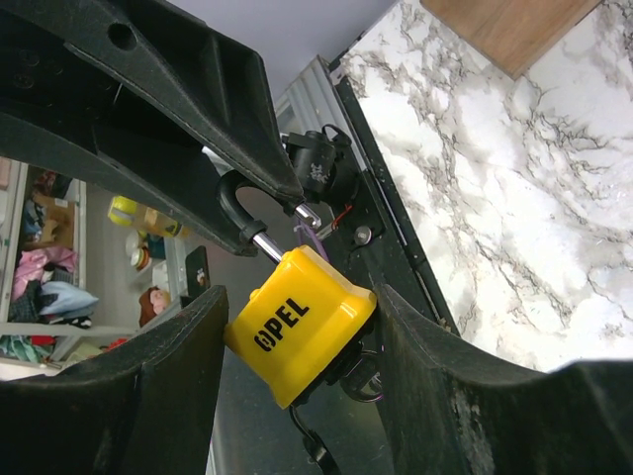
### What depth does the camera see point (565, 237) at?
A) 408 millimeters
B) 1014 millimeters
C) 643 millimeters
A) 408 millimeters

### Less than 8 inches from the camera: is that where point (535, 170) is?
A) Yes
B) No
B) No

